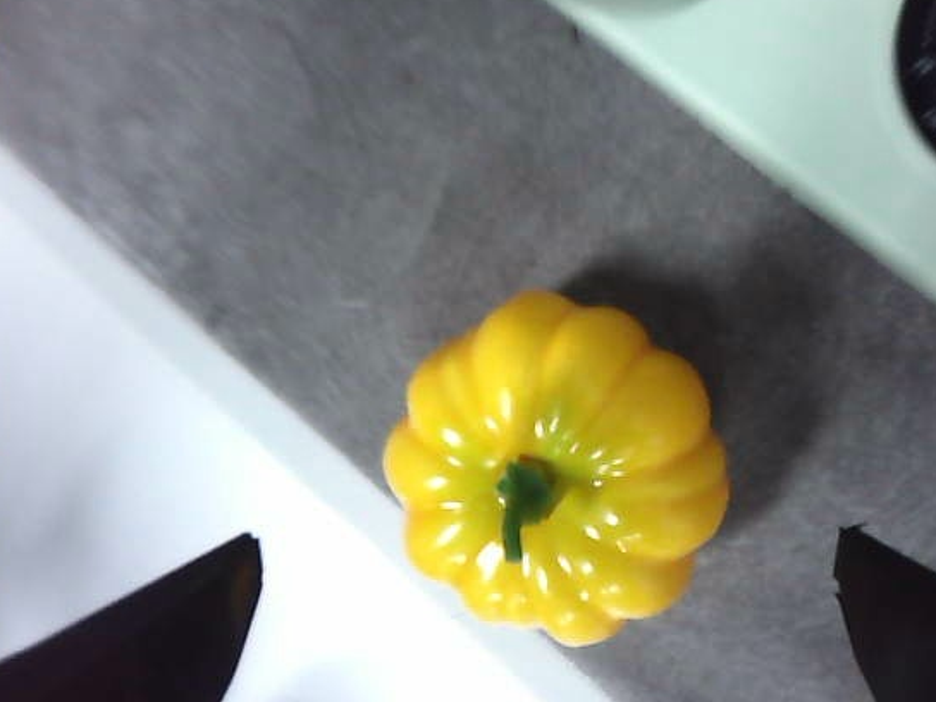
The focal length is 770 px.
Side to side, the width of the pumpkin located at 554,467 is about 77 mm.
